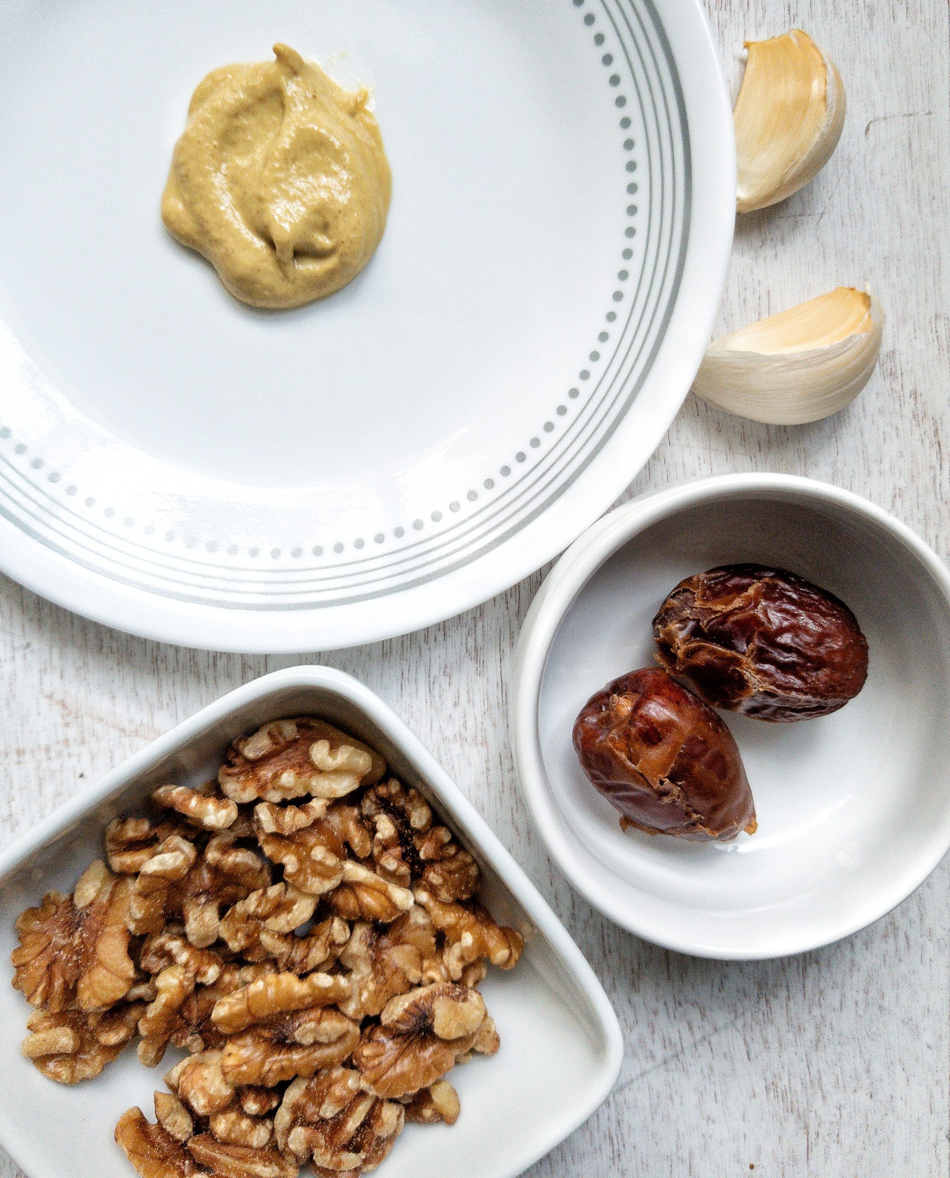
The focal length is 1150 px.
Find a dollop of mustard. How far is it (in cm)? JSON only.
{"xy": [279, 181], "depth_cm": 21.4}
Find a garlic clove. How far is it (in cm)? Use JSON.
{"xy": [796, 360], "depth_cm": 21.8}
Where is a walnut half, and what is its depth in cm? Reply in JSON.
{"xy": [419, 1038], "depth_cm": 20.6}
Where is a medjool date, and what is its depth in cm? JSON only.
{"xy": [762, 642], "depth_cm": 20.7}
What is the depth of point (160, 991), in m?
0.20
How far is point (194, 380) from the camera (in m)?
0.23
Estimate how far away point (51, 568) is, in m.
0.21
